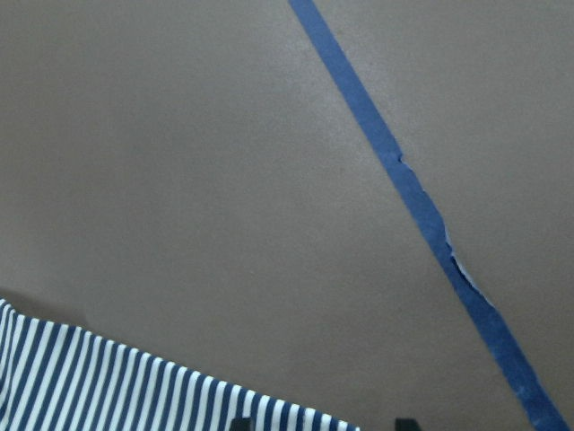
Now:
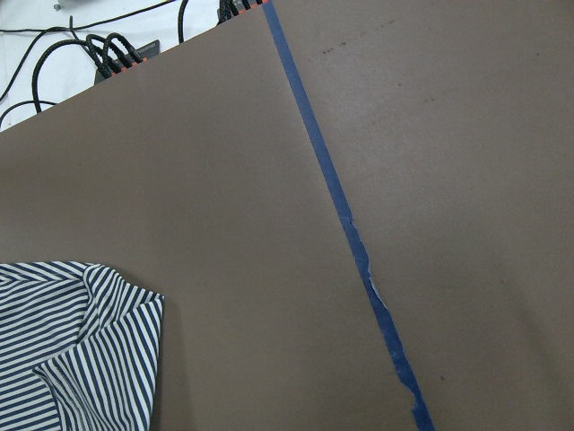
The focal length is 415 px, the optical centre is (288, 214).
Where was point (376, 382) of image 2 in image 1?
out of view
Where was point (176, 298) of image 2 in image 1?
[109, 332]
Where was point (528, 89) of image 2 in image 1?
out of view
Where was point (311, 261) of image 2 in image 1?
[339, 238]
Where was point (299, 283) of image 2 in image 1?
[322, 279]
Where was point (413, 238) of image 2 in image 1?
[520, 173]
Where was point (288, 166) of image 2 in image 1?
[275, 83]
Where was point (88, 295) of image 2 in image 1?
out of view
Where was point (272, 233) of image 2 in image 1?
[262, 199]
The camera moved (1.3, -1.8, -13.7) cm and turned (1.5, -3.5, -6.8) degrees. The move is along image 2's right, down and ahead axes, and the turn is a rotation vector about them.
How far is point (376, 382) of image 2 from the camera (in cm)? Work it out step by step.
Match in image 1: out of view, so can't triangulate
Estimated depth ~ 27.7 cm
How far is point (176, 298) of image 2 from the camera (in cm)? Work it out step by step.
Match in image 1: (109, 332)
Lens distortion: small
Corrected for the turn = (109, 332) rotated by (-1.5, 3.5, 6.8) degrees = (124, 320)
Shift in x = 124 - 176 = -52 px
Pixels from centre = 124 - 288 = -164 px
Depth = (focal length * move right - pixels from centre * move ahead) / shift = (415 * 1.3 - (-164) * (-13.7)) / (-52) = (539.5 - 2246.8) / (-52) = -1707.3 / (-52) = 32.8 cm
